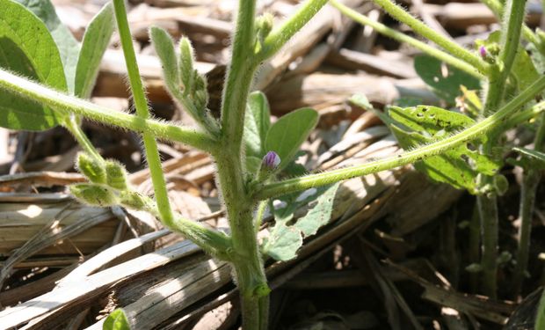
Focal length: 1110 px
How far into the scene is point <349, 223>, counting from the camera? Maybe 39.9 centimetres.
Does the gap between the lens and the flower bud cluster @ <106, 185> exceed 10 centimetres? yes
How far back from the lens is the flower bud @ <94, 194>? Close to 31.3 centimetres.
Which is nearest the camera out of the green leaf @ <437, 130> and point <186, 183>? That would be the green leaf @ <437, 130>.
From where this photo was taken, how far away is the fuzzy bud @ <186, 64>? I'd say 30.4 centimetres.
